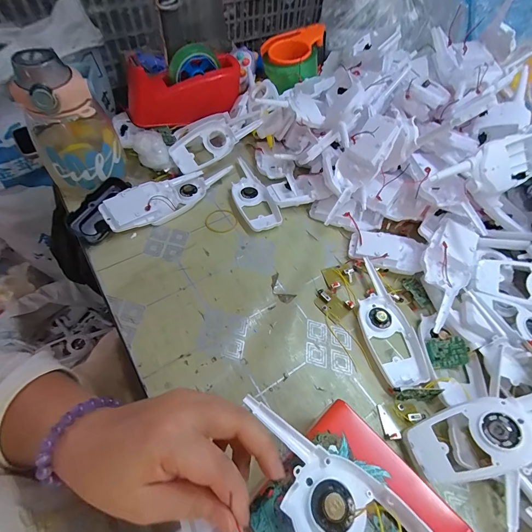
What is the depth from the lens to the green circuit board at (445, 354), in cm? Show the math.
Edge pixels: (426, 350), (469, 350)
True span across the line of sight ≈ 5.0 cm
Span in the image = 469 - 426 = 43 px
Focal length ≈ 300 px
Depth = focal length × true span / span in the image = 300 × 5.0 / 43 = 34.9 cm
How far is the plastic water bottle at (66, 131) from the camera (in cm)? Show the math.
Edge pixels: (29, 48), (90, 192)
True span across the line of sight ≈ 21.6 cm
Span in the image = √((90 - 29)² + (192 - 48)²) = 156 px
Depth = focal length × true span / span in the image = 300 × 21.6 / 156 = 41.5 cm
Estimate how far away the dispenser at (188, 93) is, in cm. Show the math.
Edge pixels: (127, 92), (239, 88)
True span across the line of sight ≈ 20.1 cm
Span in the image = √((239 - 127)² + (92 - 88)²) = 112 px
Depth = focal length × true span / span in the image = 300 × 20.1 / 112 = 53.8 cm
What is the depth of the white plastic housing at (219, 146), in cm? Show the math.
Edge pixels: (179, 171), (259, 119)
True span across the line of sight ≈ 16.3 cm
Span in the image = √((259 - 179)² + (171 - 119)²) = 95 px
Depth = focal length × true span / span in the image = 300 × 16.3 / 95 = 51.5 cm
